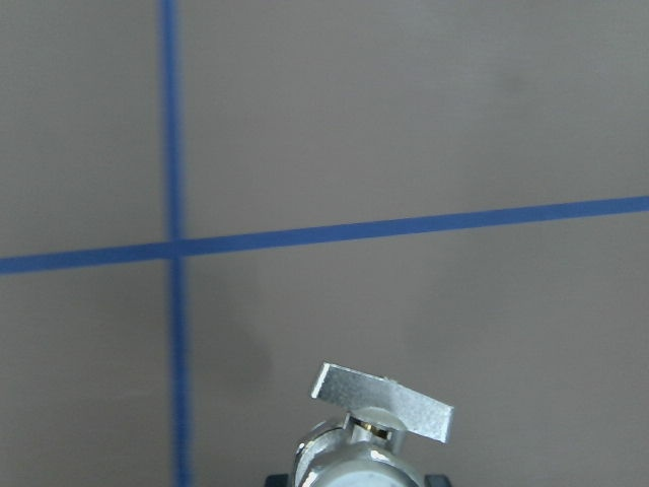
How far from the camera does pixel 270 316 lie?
0.956ft

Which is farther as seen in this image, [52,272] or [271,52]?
[271,52]

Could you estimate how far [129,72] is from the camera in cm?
30.0

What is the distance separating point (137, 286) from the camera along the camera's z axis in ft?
0.943

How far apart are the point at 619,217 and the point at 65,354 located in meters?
0.359

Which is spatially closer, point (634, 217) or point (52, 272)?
point (52, 272)

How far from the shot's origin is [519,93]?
0.309 meters

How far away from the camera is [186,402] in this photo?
0.934 ft

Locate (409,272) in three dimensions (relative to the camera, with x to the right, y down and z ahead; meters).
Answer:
(0.053, 0.017, 0.298)

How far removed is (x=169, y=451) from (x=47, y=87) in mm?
238

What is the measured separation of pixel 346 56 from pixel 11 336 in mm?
271

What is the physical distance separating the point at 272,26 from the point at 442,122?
12.8 cm

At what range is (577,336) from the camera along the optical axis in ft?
0.995

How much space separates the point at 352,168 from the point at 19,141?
8.18 inches

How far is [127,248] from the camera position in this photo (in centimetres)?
29.0

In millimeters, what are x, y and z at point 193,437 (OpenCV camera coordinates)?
(-79, 116, 284)

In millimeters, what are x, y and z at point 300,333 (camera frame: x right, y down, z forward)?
(-15, 54, 292)

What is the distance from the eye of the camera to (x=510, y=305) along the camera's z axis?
11.82 inches

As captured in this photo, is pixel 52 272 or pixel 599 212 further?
pixel 599 212

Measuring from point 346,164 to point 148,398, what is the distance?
0.617 feet

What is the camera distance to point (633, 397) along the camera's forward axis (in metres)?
0.305
